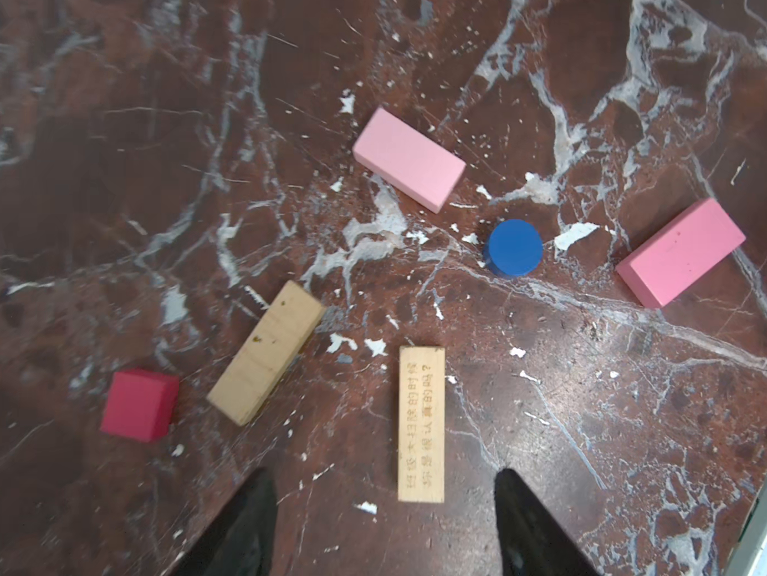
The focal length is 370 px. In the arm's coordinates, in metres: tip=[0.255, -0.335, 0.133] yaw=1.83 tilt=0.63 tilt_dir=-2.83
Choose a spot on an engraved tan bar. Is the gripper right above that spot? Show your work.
Engraved tan bar: at (421, 425)
Going straight down, the gripper lands at: (393, 409)
Offset right in the picture: about 0.015 m
Offset up in the picture: about -0.005 m
Picture right, in the arm's axes = (cos(yaw), sin(yaw)) = (cos(1.83), sin(1.83)) = (-0.256, 0.967)
Picture up, in the arm's axes = (-sin(yaw), cos(yaw)) = (-0.967, -0.256)
Move = offset right * picture right + offset up * picture up = 0.015 * (-0.256, 0.967) + (-0.005) * (-0.967, -0.256) = (0.001, 0.016) m
Goal = tip + move = (0.255, -0.335) + (0.001, 0.016) = (0.256, -0.319) m
Length of the move = sqrt(0.001^2 + 0.016^2) = 0.016 m
Lined up (within 0.02 m)? 0.016 < 0.02, so yes
